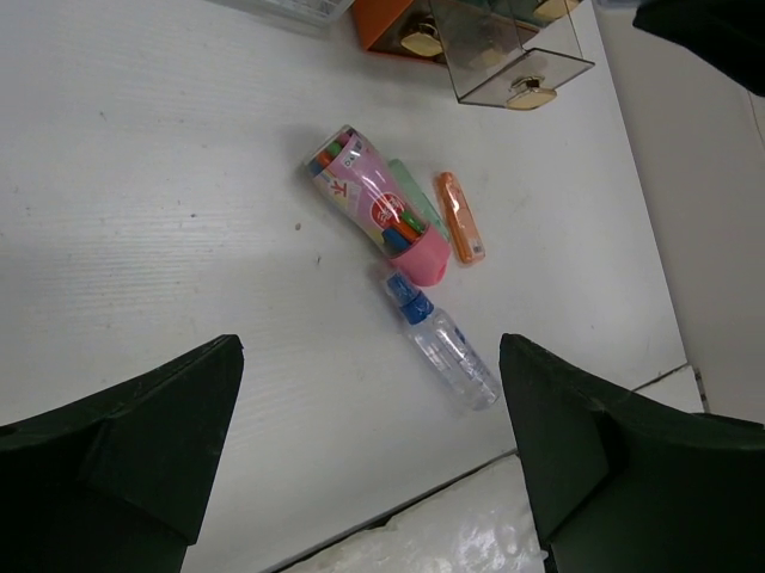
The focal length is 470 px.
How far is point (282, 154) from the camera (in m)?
0.33
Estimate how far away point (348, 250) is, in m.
0.35
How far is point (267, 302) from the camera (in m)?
0.30
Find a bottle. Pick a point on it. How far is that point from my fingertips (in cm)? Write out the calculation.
Where the fingertips would meet: pixel (367, 344), depth ≈ 14.9 cm
Bottle: pixel (432, 328), depth ≈ 35.4 cm
Forward = object depth - fingertip depth = 35.4 - 14.9 = 20.5 cm
Right of the fingertips ≈ 4.1 cm
Down from the fingertips ≈ 1.1 cm
Straight-line distance = sqrt(forward^2 + right^2 + down^2) = sqrt(20.5^2 + 4.1^2 + 1.1^2) = 20.9 cm
